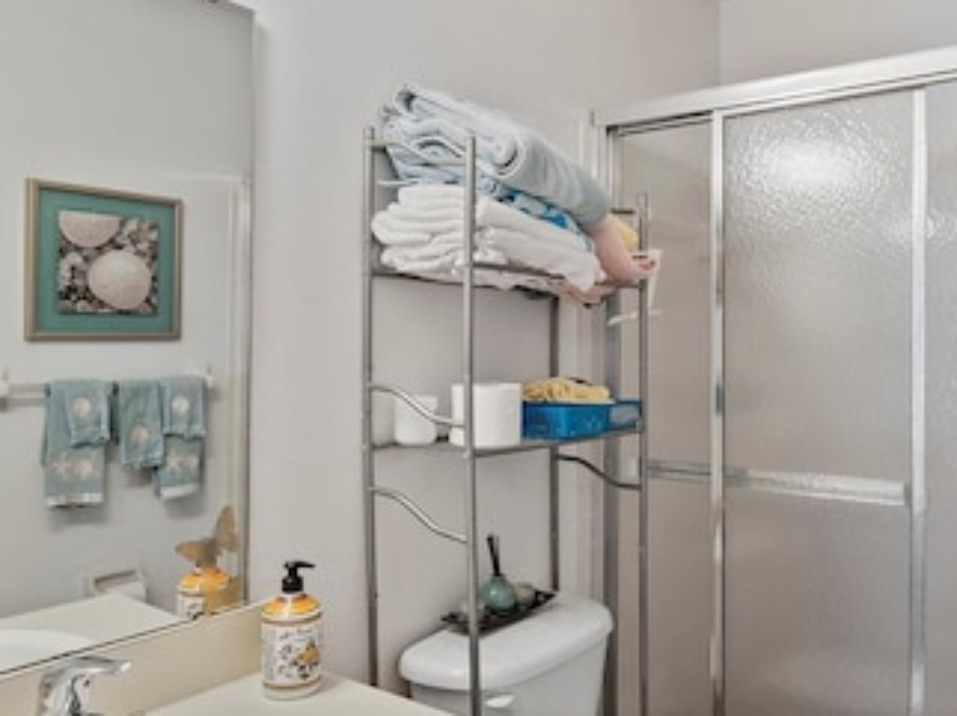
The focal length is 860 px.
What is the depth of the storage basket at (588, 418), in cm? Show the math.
Edge pixels: (522, 422), (640, 419)
Physical span ≈ 21.2 cm
Span in pixels = sqrt((640 - 522)^2 + (422 - 419)^2) = 118 px
Distance = focal length * physical span / span in pixels = 860 * 21.2 / 118 = 154.5 cm
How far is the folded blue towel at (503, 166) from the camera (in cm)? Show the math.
Edge pixels: (378, 126), (606, 191)
Physical span ≈ 38.9 cm
Span in pixels = sqrt((606 - 378)^2 + (191 - 126)^2) = 237 px
Distance = focal length * physical span / span in pixels = 860 * 38.9 / 237 = 141.2 cm
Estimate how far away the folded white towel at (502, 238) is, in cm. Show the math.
Edge pixels: (371, 228), (595, 253)
Physical span ≈ 37.4 cm
Span in pixels = sqrt((595 - 371)^2 + (253 - 228)^2) = 225 px
Distance = focal length * physical span / span in pixels = 860 * 37.4 / 225 = 143.0 cm
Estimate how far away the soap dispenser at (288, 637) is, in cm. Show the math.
Edge pixels: (291, 559), (291, 698)
Physical span ≈ 19.1 cm
Span in pixels = 698 - 559 = 139 px
Distance = focal length * physical span / span in pixels = 860 * 19.1 / 139 = 118.2 cm
